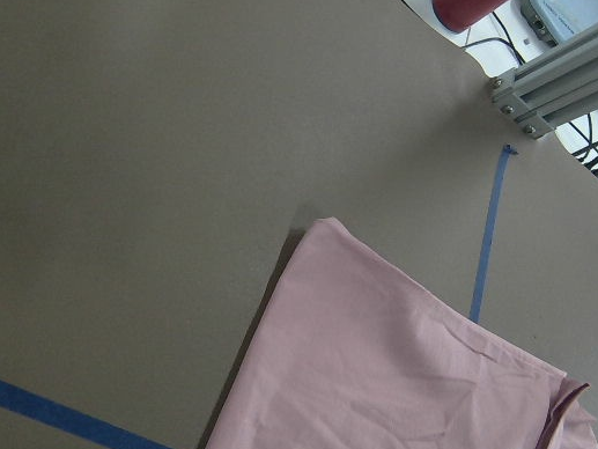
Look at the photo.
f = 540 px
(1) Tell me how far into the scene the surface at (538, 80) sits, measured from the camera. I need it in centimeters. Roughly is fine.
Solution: 46 cm
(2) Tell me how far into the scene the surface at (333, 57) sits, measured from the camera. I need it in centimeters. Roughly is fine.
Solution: 41 cm
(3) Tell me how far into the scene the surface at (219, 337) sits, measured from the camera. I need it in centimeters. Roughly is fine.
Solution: 30 cm
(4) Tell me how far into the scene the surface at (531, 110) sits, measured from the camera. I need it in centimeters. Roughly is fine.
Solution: 49 cm
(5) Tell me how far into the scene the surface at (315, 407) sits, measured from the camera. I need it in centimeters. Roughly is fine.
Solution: 32 cm
